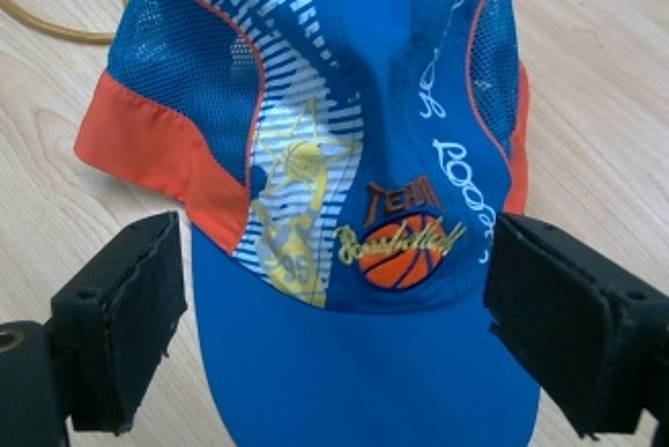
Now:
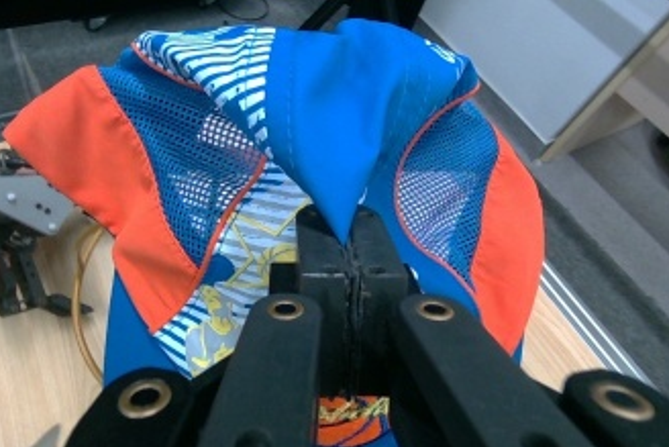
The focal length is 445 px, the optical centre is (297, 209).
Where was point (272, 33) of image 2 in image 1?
moved
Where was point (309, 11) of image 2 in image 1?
out of view
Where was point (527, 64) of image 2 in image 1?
out of view
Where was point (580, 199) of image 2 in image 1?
out of view
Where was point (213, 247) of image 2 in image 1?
moved
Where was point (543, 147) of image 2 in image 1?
out of view
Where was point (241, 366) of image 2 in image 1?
on the gripper
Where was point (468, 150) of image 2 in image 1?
moved
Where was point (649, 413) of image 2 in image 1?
on the gripper
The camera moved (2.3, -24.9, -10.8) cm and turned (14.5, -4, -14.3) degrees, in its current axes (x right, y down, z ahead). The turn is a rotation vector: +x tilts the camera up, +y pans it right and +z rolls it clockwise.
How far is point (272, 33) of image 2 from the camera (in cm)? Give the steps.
Match in image 1: it moved, so can't triangulate
Estimated depth ~ 11.7 cm
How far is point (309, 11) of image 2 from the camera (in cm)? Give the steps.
Match in image 1: out of view, so can't triangulate
Estimated depth ~ 176.1 cm
